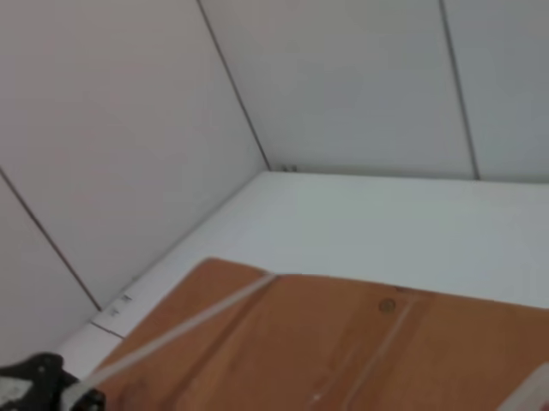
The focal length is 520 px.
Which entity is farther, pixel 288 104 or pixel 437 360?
pixel 288 104

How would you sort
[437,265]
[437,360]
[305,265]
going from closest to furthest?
[437,360], [437,265], [305,265]

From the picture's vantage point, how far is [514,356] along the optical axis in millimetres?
429

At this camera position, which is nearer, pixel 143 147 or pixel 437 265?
pixel 437 265

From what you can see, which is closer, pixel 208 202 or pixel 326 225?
pixel 326 225

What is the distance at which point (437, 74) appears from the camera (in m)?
0.652

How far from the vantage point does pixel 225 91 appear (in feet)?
3.167

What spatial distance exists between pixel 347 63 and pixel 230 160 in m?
0.335

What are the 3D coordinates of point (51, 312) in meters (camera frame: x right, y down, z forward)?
(-0.344, 0.159, 0.788)

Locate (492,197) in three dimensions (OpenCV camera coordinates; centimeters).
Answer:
(26.7, -1.2, 65.9)

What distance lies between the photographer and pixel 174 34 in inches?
34.41

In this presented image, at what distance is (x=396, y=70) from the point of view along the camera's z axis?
0.692m

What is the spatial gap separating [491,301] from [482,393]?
112mm

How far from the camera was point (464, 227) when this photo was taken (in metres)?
0.631

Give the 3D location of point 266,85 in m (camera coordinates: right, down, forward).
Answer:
(-0.025, -0.214, 0.913)

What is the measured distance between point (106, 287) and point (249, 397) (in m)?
0.415

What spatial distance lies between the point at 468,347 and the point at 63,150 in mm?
610

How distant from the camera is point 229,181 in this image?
3.282ft

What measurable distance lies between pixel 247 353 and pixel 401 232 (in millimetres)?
251

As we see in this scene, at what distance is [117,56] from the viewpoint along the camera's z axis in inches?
31.85

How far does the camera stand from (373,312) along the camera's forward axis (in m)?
0.548

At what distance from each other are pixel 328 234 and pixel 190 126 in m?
0.343

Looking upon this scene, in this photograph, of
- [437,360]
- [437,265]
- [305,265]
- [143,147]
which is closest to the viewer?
[437,360]
